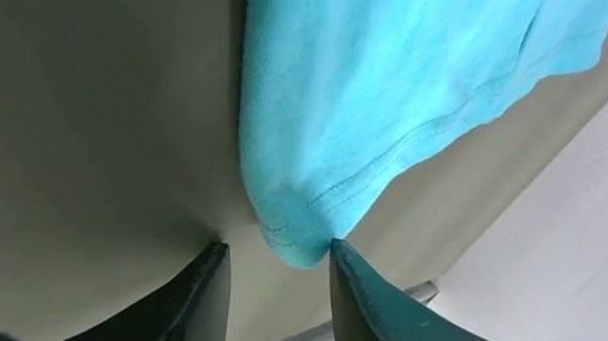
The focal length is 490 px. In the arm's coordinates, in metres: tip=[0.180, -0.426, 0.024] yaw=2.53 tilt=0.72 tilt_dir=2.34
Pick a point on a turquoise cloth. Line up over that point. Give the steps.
Turquoise cloth: at (413, 5)
Where the gripper would land: (276, 246)
Offset right in the picture ≈ 0.048 m
Offset up in the picture ≈ 0.059 m
Picture right, in the arm's axes = (cos(yaw), sin(yaw)) = (cos(2.53), sin(2.53)) = (-0.819, 0.574)
Picture up, in the arm's axes = (-sin(yaw), cos(yaw)) = (-0.574, -0.819)
Move = offset right × picture right + offset up × picture up = 0.048 × (-0.819, 0.574) + 0.059 × (-0.574, -0.819) = (-0.073, -0.021) m
Goal = tip + move = (0.180, -0.426) + (-0.073, -0.021) = (0.107, -0.447) m
Distance to move = √((-0.073)² + (-0.021)²) = 0.076 m
Lined up before moving (within 0.02 m)? 0.076 ≥ 0.02, so no
